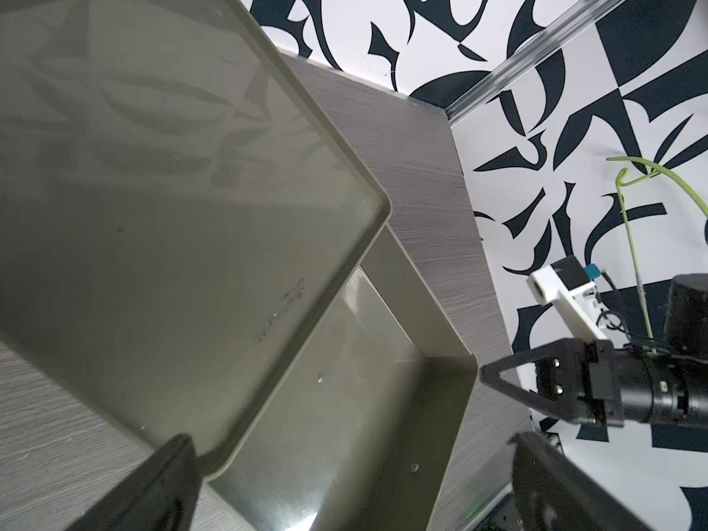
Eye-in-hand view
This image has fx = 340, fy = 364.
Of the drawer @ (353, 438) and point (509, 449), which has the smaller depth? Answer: The drawer @ (353, 438), it seems.
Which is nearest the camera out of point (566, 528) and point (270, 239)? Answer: The nearer one is point (566, 528).
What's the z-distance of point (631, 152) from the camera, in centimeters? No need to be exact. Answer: It's 60cm away.
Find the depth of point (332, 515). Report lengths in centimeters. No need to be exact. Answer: I'd say 24cm.
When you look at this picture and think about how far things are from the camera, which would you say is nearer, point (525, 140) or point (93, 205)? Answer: Point (93, 205), it seems.
